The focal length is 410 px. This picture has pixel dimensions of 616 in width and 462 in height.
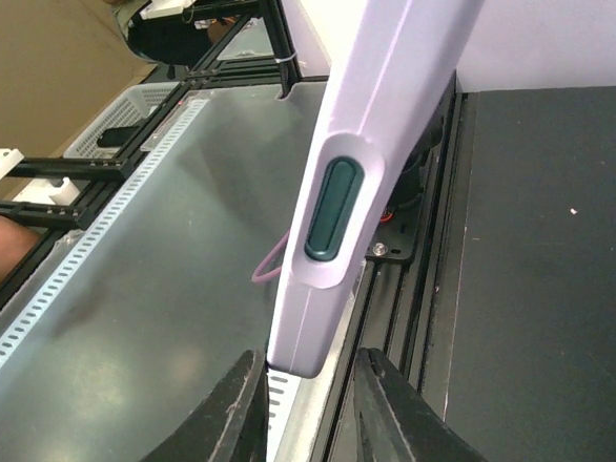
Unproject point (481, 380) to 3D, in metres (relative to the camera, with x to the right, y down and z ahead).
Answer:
(0.151, 0.131, 0.360)

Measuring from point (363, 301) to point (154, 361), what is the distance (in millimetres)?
239

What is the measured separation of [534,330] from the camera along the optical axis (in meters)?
0.38

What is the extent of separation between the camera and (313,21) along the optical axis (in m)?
0.42

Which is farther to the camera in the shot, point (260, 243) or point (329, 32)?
point (260, 243)

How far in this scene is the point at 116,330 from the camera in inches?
19.40

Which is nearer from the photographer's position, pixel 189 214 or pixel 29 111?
pixel 189 214

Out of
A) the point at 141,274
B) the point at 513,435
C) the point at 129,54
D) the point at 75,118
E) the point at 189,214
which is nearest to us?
the point at 513,435

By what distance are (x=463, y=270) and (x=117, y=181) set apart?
22.77 inches

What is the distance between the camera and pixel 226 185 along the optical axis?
630 millimetres

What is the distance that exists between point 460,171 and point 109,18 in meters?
3.53

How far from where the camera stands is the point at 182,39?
1324 mm

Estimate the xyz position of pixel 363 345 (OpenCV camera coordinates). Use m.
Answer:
(0.055, 0.114, 0.411)

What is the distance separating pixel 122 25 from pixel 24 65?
5.792 ft

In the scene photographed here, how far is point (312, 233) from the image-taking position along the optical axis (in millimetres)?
64

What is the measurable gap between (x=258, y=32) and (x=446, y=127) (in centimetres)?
63.0

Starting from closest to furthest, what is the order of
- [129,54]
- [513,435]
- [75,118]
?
1. [513,435]
2. [75,118]
3. [129,54]

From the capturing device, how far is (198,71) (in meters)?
0.94

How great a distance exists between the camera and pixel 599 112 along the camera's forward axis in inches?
21.42

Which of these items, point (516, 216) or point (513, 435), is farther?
point (516, 216)

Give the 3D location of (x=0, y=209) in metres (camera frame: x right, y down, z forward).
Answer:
(-0.541, -0.038, 0.706)

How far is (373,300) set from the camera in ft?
1.44

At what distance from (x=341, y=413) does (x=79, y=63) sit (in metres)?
3.44
